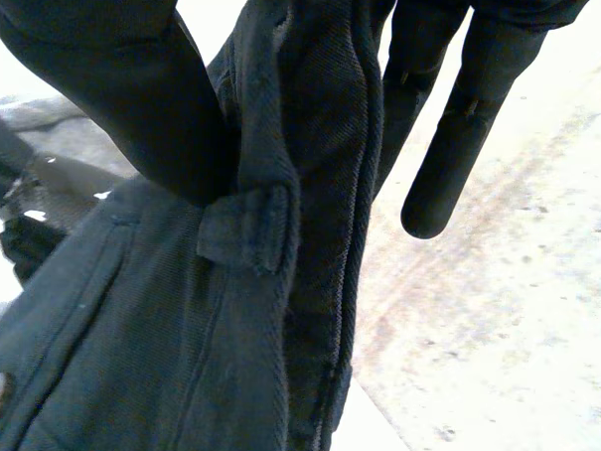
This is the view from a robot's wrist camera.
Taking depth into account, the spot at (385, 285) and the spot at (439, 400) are 205 mm apart.
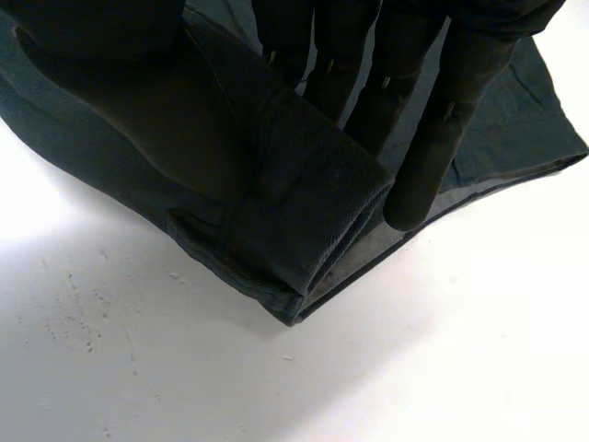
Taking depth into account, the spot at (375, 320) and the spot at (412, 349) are 27 mm apart.
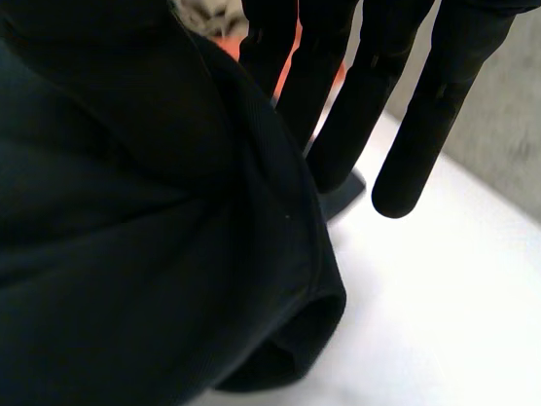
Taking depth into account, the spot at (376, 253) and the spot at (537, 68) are 357 mm apart.
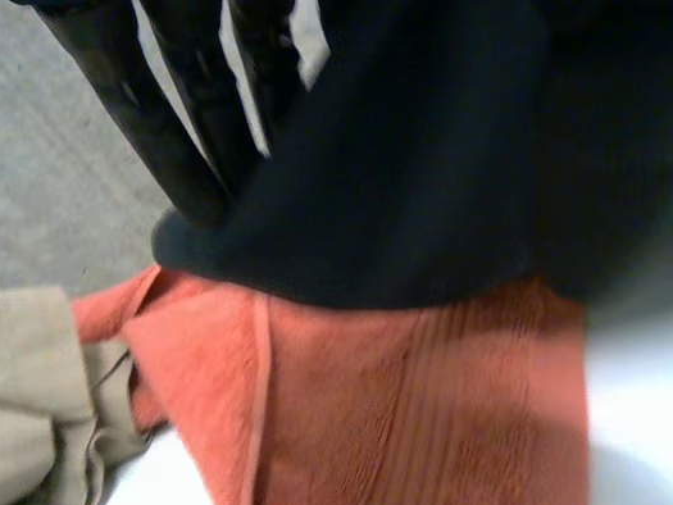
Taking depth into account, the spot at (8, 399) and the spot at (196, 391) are 100 mm apart.
